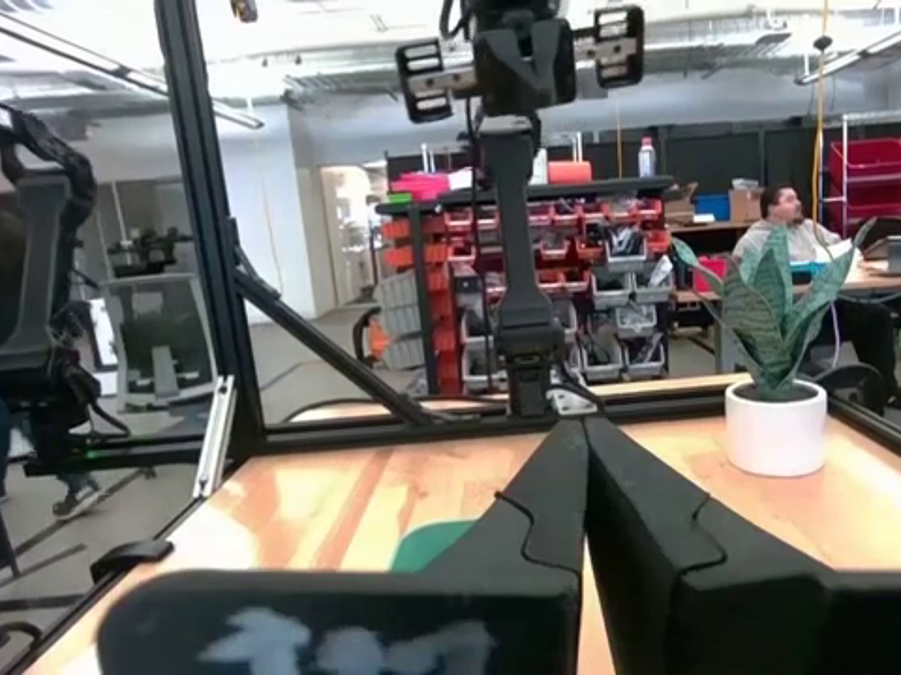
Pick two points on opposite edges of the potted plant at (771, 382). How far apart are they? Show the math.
Real span ≈ 23.0 cm
Opposite edges: (771, 235), (771, 475)
Apparent span = 475 − 235 = 240 px
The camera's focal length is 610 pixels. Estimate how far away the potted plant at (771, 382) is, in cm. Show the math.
Distance = focal length × real span ÷ apparent span = 610 × 23.0 ÷ 240 = 58.5 cm
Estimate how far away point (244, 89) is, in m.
4.605
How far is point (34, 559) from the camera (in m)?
2.212
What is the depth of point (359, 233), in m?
4.977
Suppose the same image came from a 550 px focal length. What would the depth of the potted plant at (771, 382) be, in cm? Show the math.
Distance = focal length × real span ÷ apparent span = 550 × 23.0 ÷ 240 = 52.7 cm
